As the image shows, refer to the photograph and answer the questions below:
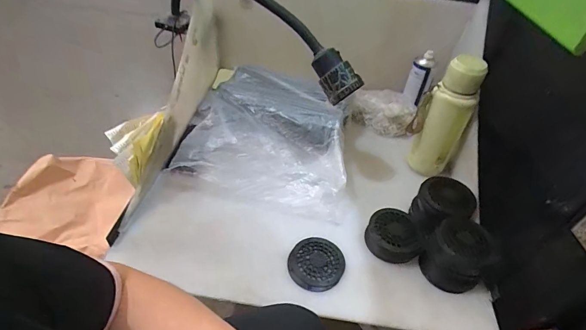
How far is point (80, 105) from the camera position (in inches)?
44.79

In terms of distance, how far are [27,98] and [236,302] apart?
1.14 meters

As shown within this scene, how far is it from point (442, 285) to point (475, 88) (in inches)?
14.88

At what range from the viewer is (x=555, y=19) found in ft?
3.89

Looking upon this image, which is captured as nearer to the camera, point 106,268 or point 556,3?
point 106,268

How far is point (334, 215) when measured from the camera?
2.239ft

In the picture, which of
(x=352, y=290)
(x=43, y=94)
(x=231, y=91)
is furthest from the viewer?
(x=43, y=94)

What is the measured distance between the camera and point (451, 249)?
1.936 ft

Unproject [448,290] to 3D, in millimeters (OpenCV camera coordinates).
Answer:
(272, 218, 598)

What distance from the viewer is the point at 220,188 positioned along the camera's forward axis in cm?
69.4

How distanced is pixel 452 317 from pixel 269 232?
340 mm

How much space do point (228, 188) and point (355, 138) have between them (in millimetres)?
367

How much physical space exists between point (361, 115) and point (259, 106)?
0.28 meters

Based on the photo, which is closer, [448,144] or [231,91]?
[448,144]

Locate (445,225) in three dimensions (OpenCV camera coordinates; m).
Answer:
(0.268, 0.107, 0.605)

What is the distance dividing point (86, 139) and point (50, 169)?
14.5 centimetres

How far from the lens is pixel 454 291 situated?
0.60 meters

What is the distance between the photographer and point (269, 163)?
0.73m

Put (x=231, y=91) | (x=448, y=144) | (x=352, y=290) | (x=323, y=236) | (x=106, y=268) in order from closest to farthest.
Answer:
(x=106, y=268)
(x=352, y=290)
(x=323, y=236)
(x=448, y=144)
(x=231, y=91)

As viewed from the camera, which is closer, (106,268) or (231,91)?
(106,268)

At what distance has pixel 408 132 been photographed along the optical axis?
2.532 feet

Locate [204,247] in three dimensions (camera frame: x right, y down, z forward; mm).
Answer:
(-160, 147, 616)

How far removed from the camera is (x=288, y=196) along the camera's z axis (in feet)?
2.29
